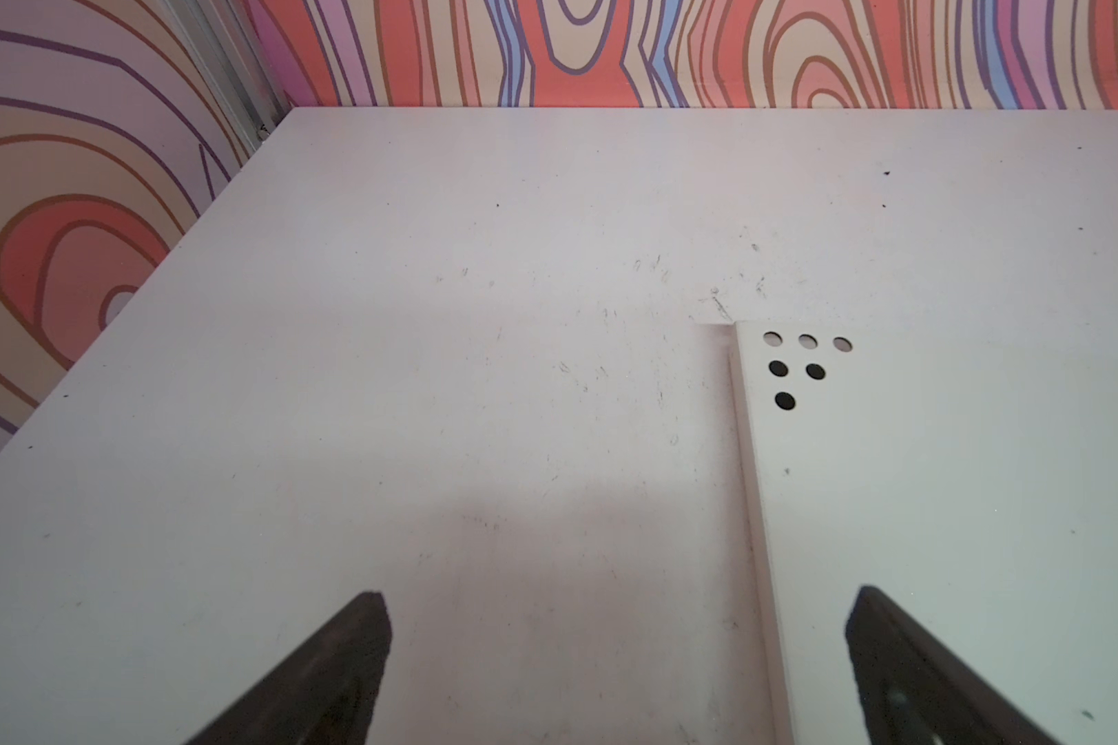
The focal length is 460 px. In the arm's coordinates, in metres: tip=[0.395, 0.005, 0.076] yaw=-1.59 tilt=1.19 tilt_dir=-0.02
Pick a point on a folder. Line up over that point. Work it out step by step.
Folder: pixel (982, 524)
Spot straight below the gripper: (603, 684)
Gap right in the picture ≈ 0.135 m
Gap up in the picture ≈ 0.043 m
Picture right, in the arm's axes = (cos(yaw), sin(yaw)) = (cos(-1.59), sin(-1.59)) = (-0.019, -1.000)
Picture up, in the arm's axes = (-sin(yaw), cos(yaw)) = (1.000, -0.019)
Move = gap right * picture right + gap up * picture up = 0.135 * (-0.019, -1.000) + 0.043 * (1.000, -0.019) = (0.040, -0.136) m
Goal = tip + move = (0.395, 0.005) + (0.040, -0.136) = (0.435, -0.131) m
Distance to move = sqrt(0.040^2 + (-0.136)^2) = 0.142 m
Lined up to begin with (within 0.02 m)? 0.142 >= 0.02, so no
